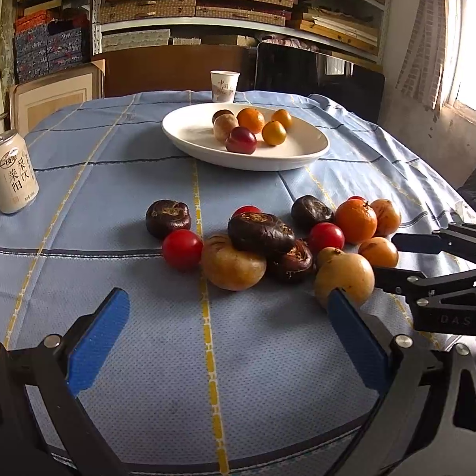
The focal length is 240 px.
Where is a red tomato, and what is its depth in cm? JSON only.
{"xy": [182, 246], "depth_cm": 17.5}
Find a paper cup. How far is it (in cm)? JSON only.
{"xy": [223, 81], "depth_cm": 51.6}
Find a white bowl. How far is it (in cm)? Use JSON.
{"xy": [188, 127], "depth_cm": 38.4}
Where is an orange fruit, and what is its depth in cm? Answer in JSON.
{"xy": [250, 118], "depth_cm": 36.0}
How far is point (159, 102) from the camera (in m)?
0.556
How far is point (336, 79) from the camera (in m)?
1.230
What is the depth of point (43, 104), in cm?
96.3
